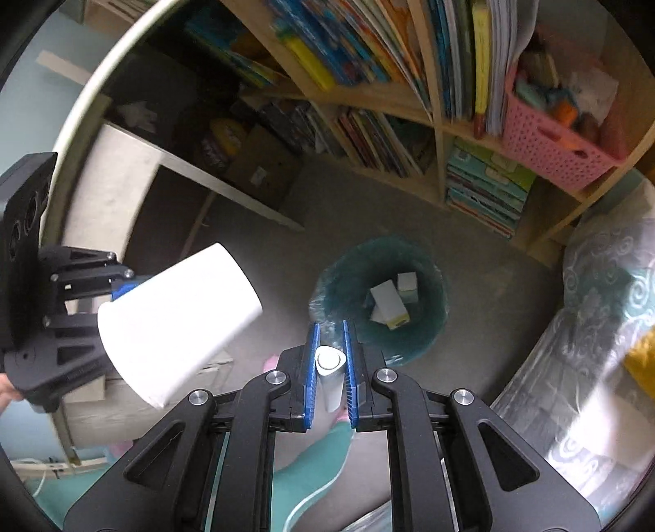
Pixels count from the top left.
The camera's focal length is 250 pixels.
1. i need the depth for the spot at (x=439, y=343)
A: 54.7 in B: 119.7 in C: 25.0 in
C
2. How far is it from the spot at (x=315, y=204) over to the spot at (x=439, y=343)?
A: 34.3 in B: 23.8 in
B
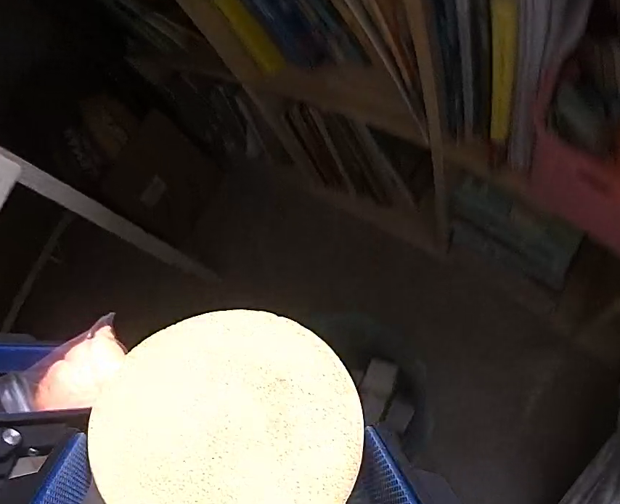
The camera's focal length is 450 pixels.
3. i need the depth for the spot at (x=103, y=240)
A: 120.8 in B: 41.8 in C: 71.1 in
B
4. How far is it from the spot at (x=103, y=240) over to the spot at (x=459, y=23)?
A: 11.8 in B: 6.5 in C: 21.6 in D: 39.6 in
D
